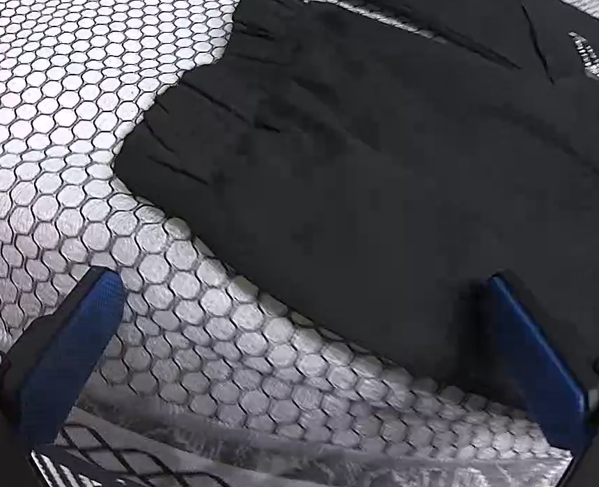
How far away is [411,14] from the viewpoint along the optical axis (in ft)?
0.730

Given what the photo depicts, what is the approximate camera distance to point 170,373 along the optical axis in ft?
0.429

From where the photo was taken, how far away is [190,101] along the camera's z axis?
0.153 m

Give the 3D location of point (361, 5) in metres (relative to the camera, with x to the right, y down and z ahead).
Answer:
(0.038, -0.141, 0.226)

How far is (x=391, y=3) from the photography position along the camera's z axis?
0.731 ft

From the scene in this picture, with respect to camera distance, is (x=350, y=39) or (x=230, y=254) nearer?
(x=230, y=254)

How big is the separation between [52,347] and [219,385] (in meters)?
0.063

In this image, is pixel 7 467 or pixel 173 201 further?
pixel 173 201

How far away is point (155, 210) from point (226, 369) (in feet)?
0.188

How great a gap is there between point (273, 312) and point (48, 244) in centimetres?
8.0

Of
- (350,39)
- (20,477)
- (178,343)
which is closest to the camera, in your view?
(20,477)

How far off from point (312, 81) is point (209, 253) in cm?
8.4

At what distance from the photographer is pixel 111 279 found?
0.111 m

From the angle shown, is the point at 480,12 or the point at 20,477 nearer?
the point at 20,477

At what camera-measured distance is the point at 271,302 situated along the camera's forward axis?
0.134m

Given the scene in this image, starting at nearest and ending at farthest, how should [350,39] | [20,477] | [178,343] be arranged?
[20,477] → [178,343] → [350,39]

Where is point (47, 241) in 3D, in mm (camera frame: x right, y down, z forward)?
(-87, 3, 130)

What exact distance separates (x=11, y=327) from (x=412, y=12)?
259 millimetres

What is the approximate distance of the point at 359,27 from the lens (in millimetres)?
188

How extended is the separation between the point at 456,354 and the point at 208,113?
0.121m

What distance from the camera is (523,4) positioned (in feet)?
0.877

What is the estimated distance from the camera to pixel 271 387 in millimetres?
133

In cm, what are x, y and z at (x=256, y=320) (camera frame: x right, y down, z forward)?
(-1.3, 2.4, 13.2)
